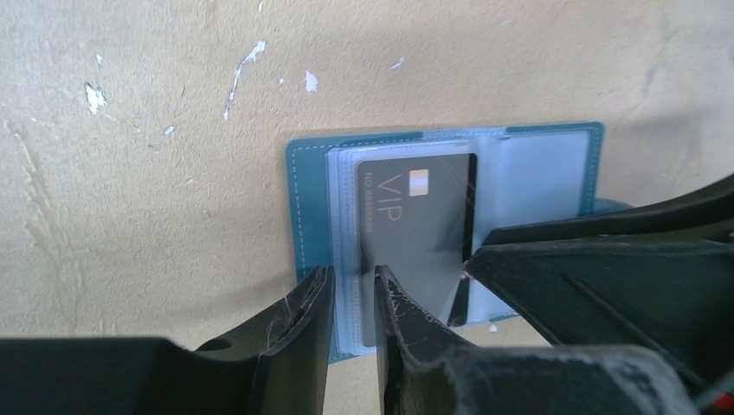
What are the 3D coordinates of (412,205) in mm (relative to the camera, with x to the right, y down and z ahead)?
(17, -3, 163)

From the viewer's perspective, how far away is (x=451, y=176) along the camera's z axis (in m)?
0.167

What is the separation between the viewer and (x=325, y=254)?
15.9cm

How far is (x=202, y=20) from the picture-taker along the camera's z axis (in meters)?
0.124

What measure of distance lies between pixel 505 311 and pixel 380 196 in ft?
0.337

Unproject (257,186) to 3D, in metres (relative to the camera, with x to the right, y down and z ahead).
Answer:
(-0.045, -0.010, 0.145)

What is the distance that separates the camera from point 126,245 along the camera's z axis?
0.134 m

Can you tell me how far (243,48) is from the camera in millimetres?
130

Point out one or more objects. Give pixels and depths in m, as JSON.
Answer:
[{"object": "dark grey card marked VIP", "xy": [415, 216], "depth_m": 0.166}]

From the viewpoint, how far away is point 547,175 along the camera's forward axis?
0.186m

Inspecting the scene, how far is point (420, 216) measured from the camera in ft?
0.545

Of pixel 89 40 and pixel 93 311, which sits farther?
pixel 93 311

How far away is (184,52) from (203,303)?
0.309 feet

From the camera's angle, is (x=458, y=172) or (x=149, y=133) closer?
(x=149, y=133)

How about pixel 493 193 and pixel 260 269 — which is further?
pixel 493 193

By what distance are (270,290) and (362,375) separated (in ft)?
0.228

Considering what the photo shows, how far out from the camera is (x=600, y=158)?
0.200m

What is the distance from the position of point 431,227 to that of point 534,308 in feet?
0.177
